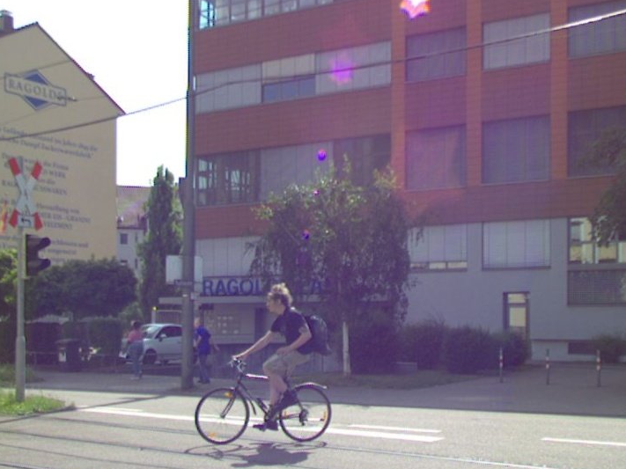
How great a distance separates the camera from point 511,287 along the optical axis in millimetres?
37501

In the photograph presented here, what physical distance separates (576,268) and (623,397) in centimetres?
1686

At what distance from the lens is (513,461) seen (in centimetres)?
953

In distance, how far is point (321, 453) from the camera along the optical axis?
10.0m

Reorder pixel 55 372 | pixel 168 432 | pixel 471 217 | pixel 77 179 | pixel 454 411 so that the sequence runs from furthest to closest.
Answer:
pixel 77 179 > pixel 471 217 > pixel 55 372 > pixel 454 411 > pixel 168 432

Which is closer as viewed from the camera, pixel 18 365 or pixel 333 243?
pixel 333 243

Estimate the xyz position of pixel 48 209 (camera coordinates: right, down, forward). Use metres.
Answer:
(-15.08, -1.37, 49.95)

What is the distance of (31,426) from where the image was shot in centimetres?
1265

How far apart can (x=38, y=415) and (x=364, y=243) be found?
10.4m

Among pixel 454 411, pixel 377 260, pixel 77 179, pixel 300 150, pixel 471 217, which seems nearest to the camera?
pixel 454 411

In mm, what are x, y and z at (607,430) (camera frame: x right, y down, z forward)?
(4426, 2877, 13192)

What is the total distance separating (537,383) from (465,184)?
49.4 feet

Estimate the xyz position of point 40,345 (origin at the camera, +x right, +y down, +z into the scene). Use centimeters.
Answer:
(-940, 372, 2969)

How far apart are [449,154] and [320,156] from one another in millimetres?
6452

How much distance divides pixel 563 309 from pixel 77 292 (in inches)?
773

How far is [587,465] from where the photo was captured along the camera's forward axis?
9.16m

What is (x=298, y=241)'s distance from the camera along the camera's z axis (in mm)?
23889

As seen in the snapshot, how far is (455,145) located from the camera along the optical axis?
129 feet

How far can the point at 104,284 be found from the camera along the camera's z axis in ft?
96.4

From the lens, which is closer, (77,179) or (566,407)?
(566,407)

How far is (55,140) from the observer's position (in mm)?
50715

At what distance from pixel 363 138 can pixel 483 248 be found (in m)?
7.68

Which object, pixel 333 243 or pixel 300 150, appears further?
pixel 300 150
